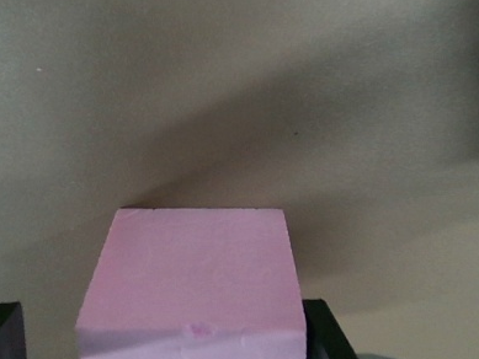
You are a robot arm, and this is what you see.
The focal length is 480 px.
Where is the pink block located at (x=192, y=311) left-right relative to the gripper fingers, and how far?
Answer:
1.0 centimeters right
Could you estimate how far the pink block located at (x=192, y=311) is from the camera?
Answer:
12.8 centimeters
